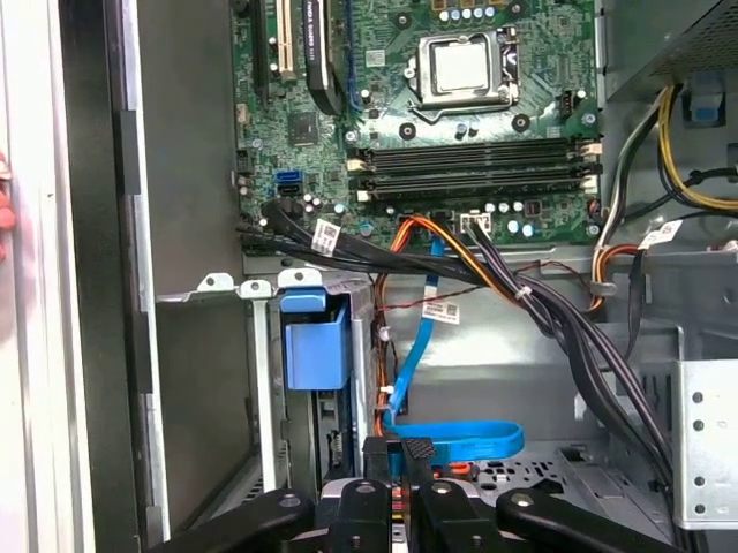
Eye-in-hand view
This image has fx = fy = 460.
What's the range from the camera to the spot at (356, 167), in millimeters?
299 millimeters, roughly.

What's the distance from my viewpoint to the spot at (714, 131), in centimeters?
Somewhere near 30.2 centimeters.

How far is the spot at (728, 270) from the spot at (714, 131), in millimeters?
Estimated: 176 millimeters.

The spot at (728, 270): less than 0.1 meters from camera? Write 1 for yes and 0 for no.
0

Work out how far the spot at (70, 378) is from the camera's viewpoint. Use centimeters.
It's 37.0 centimeters away.

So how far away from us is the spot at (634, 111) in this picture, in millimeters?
Approximately 306 millimeters.

